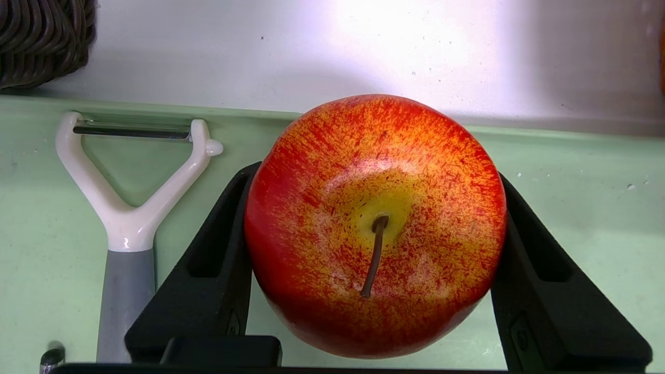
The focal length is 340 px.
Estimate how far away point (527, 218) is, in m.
0.098
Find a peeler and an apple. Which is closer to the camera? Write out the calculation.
Peeler: pixel (129, 207), depth: about 15.5 cm
Apple: pixel (374, 223), depth: about 8.6 cm
Compare the depths: 8.6 < 15.5
Answer: apple
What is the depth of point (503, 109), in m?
0.161
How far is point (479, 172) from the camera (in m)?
0.089
